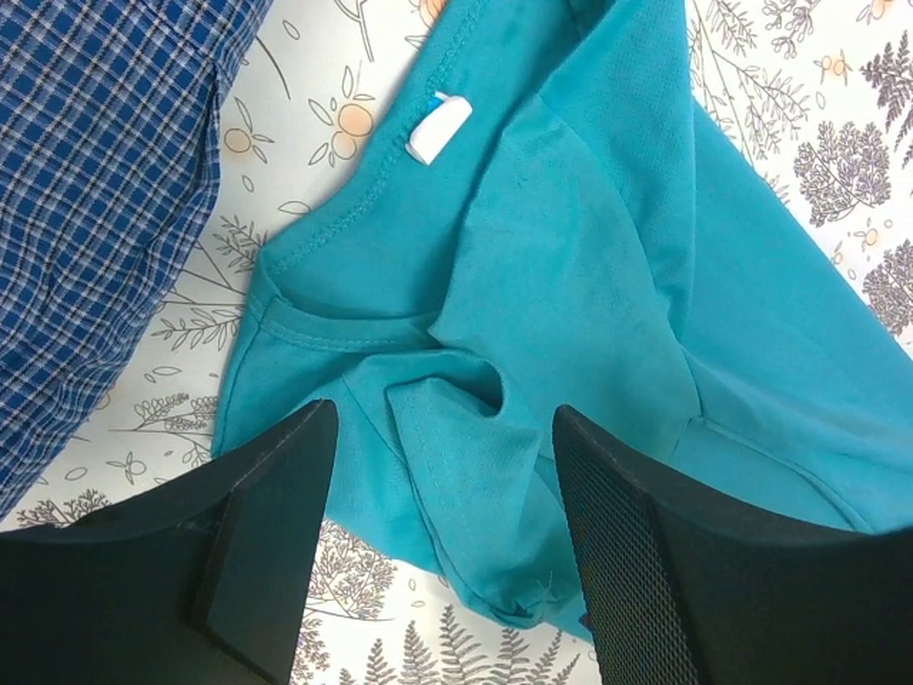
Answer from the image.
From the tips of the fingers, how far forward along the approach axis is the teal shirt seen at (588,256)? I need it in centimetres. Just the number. 10.3
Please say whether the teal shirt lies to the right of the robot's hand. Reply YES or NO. YES
